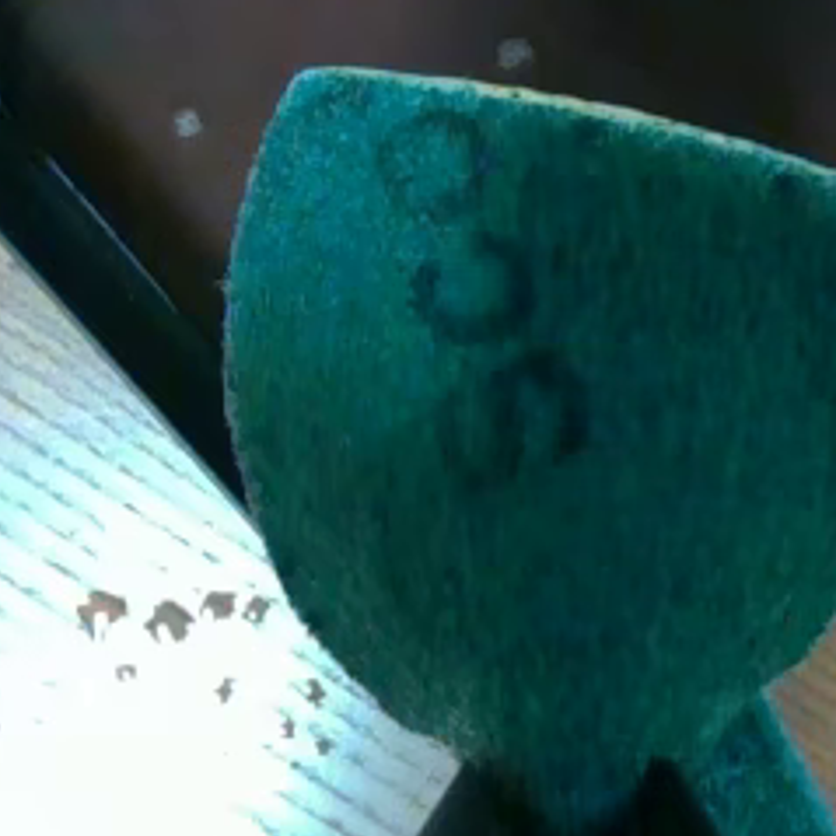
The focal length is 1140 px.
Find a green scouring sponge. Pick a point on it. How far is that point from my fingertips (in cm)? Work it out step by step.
Where the fingertips would meet: at (558, 818), depth ≈ 9.5 cm
Green scouring sponge: at (634, 362), depth ≈ 7.5 cm
Forward = object depth − fingertip depth = 7.5 − 9.5 = -2.0 cm
Right of the fingertips ≈ 0.5 cm
Down from the fingertips ≈ -3.7 cm
Total distance = √(forward² + right² + down²) = √((-2.0)² + 0.5² + (-3.7)²) = 4.2 cm
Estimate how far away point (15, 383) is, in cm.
21.9
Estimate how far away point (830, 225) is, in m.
0.076
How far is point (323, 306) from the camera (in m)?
0.081
